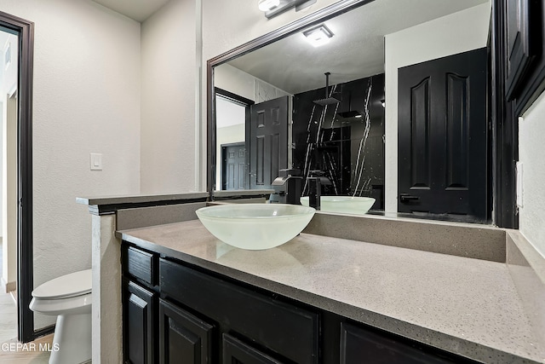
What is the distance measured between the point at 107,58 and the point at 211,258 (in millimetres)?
2145

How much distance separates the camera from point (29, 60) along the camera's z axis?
5.82ft

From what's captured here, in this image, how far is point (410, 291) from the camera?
565 mm

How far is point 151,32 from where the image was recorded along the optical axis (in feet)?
7.34

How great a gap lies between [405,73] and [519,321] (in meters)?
0.87

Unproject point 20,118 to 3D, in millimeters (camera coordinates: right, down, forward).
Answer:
(-1653, -414, 1759)

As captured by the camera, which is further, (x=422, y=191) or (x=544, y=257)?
(x=422, y=191)

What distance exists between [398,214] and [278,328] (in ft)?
2.07

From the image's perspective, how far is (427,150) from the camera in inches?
37.3

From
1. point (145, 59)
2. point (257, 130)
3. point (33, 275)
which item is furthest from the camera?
point (145, 59)

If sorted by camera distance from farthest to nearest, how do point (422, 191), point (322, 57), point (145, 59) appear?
1. point (145, 59)
2. point (322, 57)
3. point (422, 191)

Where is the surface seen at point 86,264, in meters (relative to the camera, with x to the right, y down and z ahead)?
(-1.42, 0.63, 2.05)

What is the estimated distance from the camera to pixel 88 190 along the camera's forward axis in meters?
2.06

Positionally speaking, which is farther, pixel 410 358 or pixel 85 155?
pixel 85 155

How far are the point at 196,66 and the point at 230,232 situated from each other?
1438 millimetres

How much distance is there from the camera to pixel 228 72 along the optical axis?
165cm

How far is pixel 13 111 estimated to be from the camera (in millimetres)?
2785

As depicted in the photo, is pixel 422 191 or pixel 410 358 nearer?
pixel 410 358

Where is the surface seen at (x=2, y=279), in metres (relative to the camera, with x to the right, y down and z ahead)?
(-2.84, 1.02, 2.81)

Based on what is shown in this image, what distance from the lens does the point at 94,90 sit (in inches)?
82.1

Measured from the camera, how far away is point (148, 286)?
107 centimetres

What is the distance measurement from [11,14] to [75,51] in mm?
357

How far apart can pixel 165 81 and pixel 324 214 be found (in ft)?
5.53
